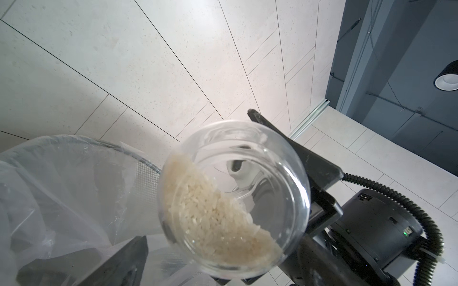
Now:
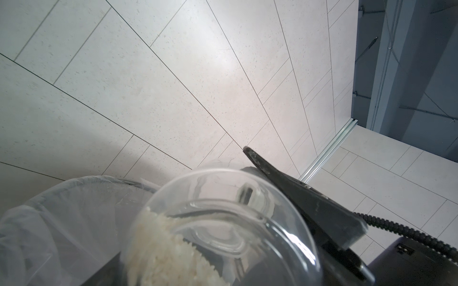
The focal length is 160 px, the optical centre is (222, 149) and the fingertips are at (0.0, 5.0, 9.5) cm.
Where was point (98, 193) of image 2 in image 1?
[75, 153]
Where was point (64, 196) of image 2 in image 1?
[38, 153]
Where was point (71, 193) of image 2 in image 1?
[46, 151]
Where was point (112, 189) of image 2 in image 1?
[90, 150]
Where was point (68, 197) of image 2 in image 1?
[43, 155]
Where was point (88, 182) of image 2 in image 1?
[63, 141]
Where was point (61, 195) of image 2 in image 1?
[35, 152]
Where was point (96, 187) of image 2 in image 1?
[73, 147]
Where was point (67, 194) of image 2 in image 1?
[41, 151]
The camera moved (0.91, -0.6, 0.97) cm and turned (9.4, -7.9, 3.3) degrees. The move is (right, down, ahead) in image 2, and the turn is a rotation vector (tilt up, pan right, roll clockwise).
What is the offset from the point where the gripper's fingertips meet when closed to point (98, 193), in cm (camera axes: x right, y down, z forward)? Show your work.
In image 1: (75, 153)
Lens distortion: small
Corrected for the turn = (75, 153) rotated by (-9.4, 7.9, -3.3) degrees = (110, 185)
Shift in x = 110 - 98 = 12 px
Pixels from centre = 110 - 222 = -112 px
Depth = (focal length · move right - pixels from centre · move ahead) / shift = (160 · 0.91 - (-112) · 0.97) / 12 = (145.6 - (-108.64)) / 12 = 254.24 / 12 = 21.2 cm
Right of the camera ≈ -16.4 cm
Down from the camera ≈ 5.4 cm
Offset = (right, down, depth) - fingertips = (-16.4, 5.4, 21.2) - (0.0, 5.0, 9.5) = (-16.4, 0.4, 11.7) cm
Between the fingers? no
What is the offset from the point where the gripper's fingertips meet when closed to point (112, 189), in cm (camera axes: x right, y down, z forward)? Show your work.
In image 1: (90, 150)
Lens distortion: small
Corrected for the turn = (90, 150) rotated by (-9.4, 7.9, -3.3) degrees = (123, 182)
Shift in x = 123 - 112 = 11 px
Pixels from centre = 123 - 222 = -99 px
Depth = (focal length · move right - pixels from centre · move ahead) / shift = (160 · 0.91 - (-99) · 0.97) / 11 = (145.6 - (-96.03)) / 11 = 241.63 / 11 = 22.0 cm
Right of the camera ≈ -15.1 cm
Down from the camera ≈ 5.0 cm
Offset = (right, down, depth) - fingertips = (-15.1, 5.0, 22.0) - (0.0, 5.0, 9.5) = (-15.1, 0.0, 12.5) cm
Between the fingers? no
